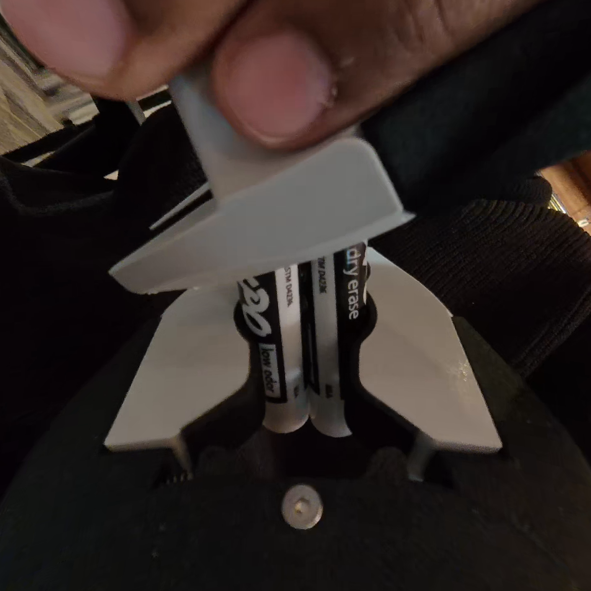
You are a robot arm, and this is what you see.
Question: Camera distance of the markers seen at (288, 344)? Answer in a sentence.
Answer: It's 9 centimetres away.

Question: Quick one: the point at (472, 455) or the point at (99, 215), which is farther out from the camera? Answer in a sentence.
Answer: The point at (99, 215) is farther.

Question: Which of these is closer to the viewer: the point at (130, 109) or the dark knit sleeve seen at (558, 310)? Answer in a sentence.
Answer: It's the dark knit sleeve seen at (558, 310).

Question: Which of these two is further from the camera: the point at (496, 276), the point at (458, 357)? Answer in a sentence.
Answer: The point at (496, 276), it's more distant.

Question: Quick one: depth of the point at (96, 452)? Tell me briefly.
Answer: Roughly 6 centimetres from the viewpoint.

